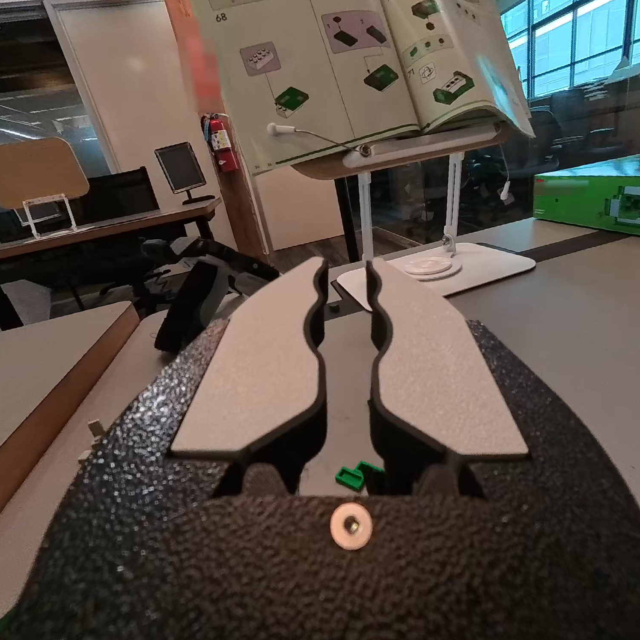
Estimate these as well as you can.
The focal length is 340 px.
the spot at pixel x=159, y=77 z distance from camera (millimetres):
3049
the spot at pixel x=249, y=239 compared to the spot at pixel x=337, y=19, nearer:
spot at pixel x=337, y=19
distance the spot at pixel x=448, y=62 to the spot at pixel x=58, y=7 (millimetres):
4055
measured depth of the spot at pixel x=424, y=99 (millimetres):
333
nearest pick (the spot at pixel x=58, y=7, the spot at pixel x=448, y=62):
spot at pixel x=448, y=62
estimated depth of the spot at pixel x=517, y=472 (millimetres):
61
